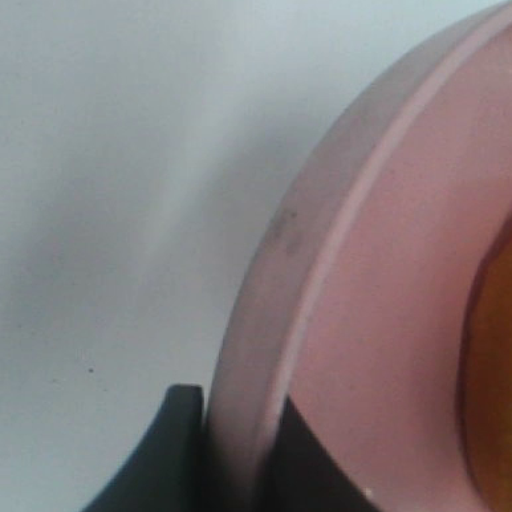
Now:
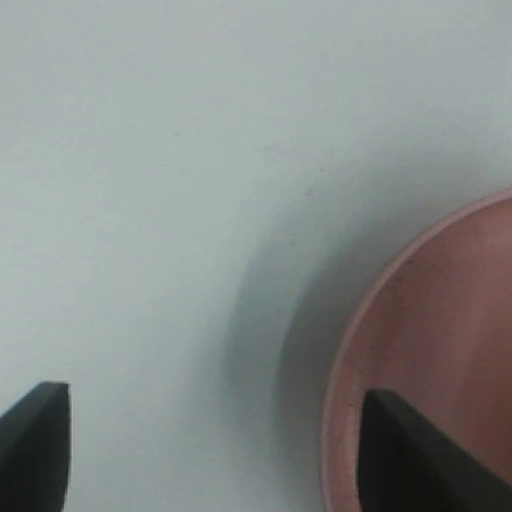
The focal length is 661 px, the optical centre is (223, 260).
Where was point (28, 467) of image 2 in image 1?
on the gripper
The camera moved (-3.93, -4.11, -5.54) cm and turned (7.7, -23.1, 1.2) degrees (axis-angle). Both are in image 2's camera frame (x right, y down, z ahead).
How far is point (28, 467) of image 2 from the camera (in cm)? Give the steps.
In image 1: it moves with the camera, so can't triangulate
Estimated depth: about 9.1 cm
